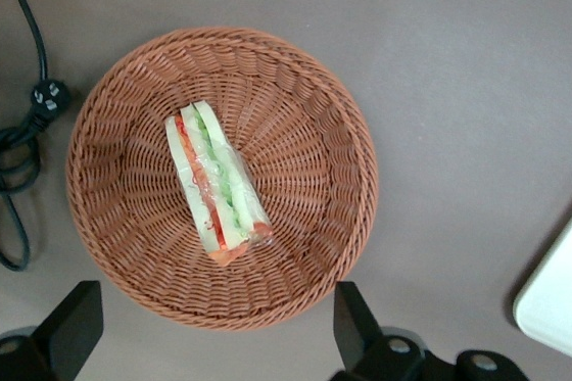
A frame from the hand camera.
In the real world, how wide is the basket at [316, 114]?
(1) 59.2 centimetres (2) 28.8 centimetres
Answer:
2
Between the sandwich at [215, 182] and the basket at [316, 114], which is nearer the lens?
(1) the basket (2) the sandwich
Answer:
2
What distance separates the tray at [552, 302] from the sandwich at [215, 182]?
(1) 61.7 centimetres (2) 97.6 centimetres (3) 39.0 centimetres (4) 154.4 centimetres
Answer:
3
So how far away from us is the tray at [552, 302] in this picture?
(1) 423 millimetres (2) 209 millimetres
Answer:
1
